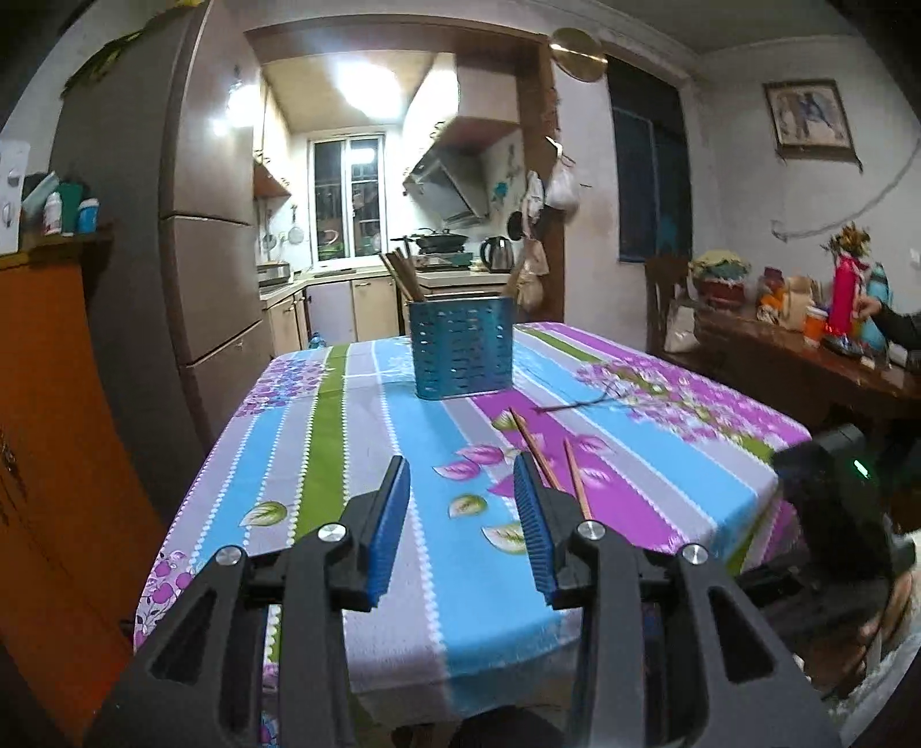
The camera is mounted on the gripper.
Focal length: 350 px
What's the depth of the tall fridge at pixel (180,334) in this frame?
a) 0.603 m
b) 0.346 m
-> a)
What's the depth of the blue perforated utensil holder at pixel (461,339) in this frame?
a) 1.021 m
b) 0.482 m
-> b)
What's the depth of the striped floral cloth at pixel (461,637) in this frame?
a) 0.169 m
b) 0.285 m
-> a)
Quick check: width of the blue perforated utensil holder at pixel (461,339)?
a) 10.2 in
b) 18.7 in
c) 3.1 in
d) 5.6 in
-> d)
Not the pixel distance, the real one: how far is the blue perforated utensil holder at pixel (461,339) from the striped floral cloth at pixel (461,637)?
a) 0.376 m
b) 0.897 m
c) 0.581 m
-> a)
